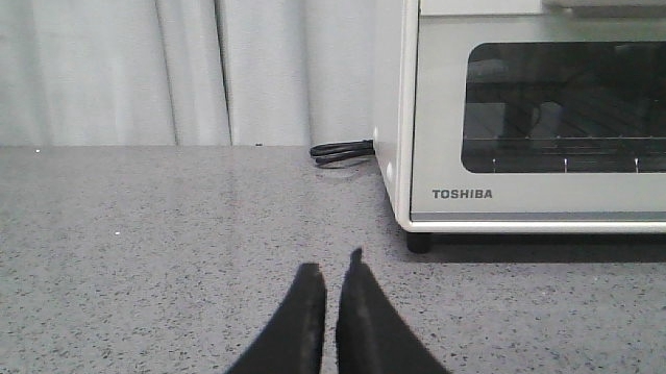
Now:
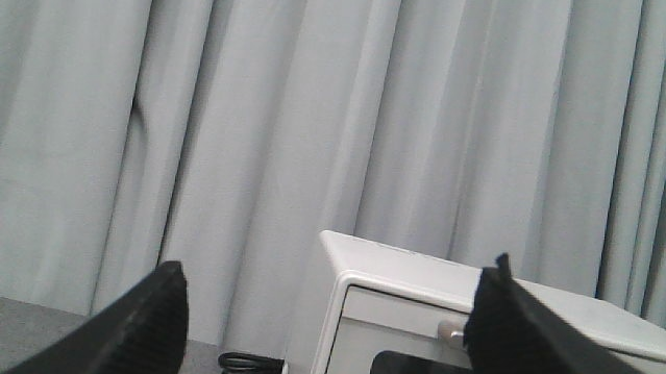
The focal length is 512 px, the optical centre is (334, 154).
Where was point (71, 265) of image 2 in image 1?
[143, 101]
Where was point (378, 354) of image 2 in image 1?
[474, 50]
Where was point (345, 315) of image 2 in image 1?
[424, 13]
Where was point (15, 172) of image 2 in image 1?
[56, 23]
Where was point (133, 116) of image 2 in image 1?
out of view
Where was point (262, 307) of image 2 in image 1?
[340, 101]
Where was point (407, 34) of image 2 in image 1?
out of view
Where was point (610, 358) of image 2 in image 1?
on the gripper
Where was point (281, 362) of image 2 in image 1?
[373, 141]
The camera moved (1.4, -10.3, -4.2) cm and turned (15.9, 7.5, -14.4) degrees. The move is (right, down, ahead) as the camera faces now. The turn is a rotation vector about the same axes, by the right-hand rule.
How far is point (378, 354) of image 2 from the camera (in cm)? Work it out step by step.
Same point in image 1: (474, 50)
Lens distortion: small
With the camera's turn undone = (474, 50) rotated by (-15.9, -7.5, 14.4) degrees = (406, 222)
Parallax in y = 222 − 354 = -132 px
Pixels from centre = 222 − 154 = 68 px
Depth = (focal length × move down − pixels from centre × move ahead) / parallax = (512 × (-10.3) − 68 × (-4.2)) / (-132) = (-5273.6 − (-285.6)) / (-132) = -4988 / (-132) = 37.8 cm
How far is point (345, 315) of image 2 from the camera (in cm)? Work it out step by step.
Same point in image 1: (424, 13)
Lens distortion: small
With the camera's turn undone = (424, 13) rotated by (-15.9, -7.5, 14.4) degrees = (368, 175)
Parallax in y = 175 − 315 = -140 px
Pixels from centre = 175 − 154 = 21 px
Depth = (focal length × move down − pixels from centre × move ahead) / parallax = (512 × (-10.3) − 21 × (-4.2)) / (-140) = (-5273.6 − (-88.2)) / (-140) = -5185.4 / (-140) = 37.0 cm
